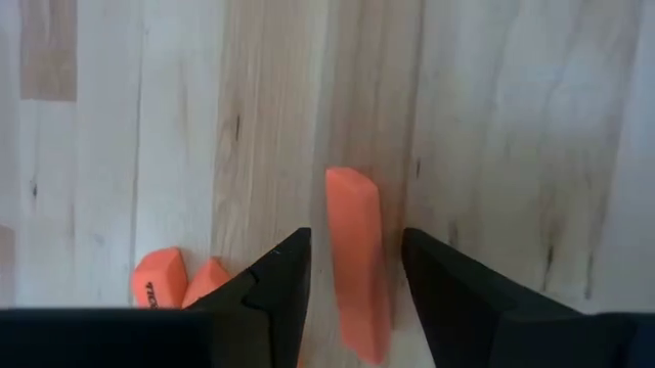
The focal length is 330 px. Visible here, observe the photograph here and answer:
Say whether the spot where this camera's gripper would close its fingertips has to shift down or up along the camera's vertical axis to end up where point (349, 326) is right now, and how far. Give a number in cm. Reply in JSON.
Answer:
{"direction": "down", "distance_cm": 2.5}

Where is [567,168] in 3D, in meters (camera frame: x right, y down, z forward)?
(0.064, -0.004, 0.087)

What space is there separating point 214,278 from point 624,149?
13.2 cm

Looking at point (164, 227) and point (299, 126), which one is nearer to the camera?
point (299, 126)

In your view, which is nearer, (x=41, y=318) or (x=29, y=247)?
(x=41, y=318)

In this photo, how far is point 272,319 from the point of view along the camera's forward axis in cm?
6.0

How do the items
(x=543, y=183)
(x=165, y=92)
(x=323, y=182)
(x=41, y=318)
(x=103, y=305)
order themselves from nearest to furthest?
1. (x=41, y=318)
2. (x=543, y=183)
3. (x=323, y=182)
4. (x=165, y=92)
5. (x=103, y=305)

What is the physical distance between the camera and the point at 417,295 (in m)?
0.093

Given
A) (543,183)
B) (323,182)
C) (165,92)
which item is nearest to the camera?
(543,183)

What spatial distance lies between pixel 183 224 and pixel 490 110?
0.120 m

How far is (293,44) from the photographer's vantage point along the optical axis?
112 millimetres

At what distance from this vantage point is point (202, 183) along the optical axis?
0.433 feet

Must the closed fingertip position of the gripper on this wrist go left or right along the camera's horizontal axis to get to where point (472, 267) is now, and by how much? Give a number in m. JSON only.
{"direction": "right", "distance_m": 0.022}

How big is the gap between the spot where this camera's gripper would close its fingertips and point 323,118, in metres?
0.042

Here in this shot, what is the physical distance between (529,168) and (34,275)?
23.9cm

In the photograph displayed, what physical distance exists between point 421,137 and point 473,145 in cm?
1.5

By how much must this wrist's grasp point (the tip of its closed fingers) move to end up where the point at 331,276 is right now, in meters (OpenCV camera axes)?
(-0.009, 0.014, 0.006)

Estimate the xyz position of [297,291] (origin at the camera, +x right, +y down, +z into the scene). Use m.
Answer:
(-0.007, 0.026, 0.080)

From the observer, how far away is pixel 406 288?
0.106m

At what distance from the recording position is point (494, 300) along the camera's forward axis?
0.199 feet

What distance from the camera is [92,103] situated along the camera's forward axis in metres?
0.151

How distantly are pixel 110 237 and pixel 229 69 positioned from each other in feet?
0.327

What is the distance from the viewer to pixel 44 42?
0.523ft

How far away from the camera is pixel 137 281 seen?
0.136m

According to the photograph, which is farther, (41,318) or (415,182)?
(415,182)

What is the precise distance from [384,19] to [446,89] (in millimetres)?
29

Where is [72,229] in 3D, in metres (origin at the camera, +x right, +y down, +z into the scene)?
(-0.128, 0.023, 0.164)
